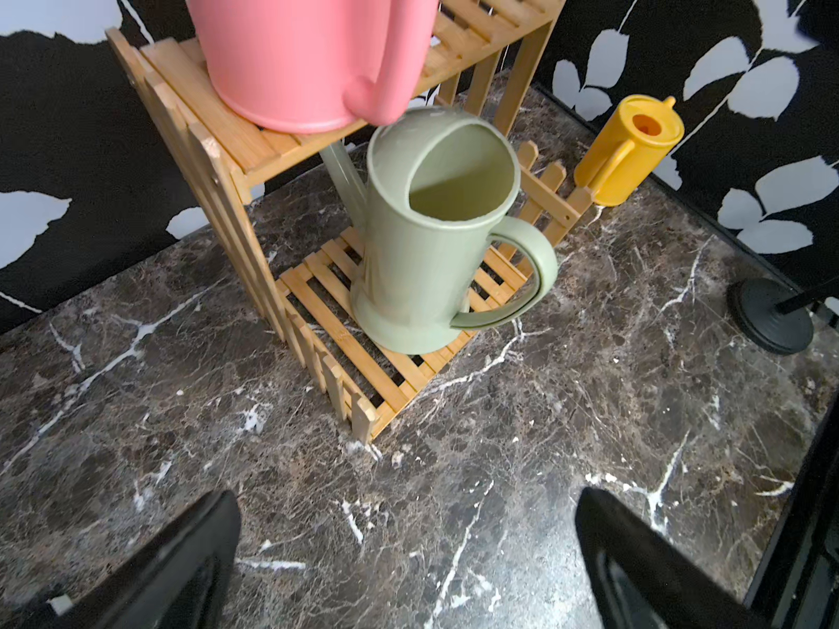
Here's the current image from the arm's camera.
[INFO] the pink container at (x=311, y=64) relative to gripper: 1.6 inches to the left; 4.2 inches up; 4.6 inches forward
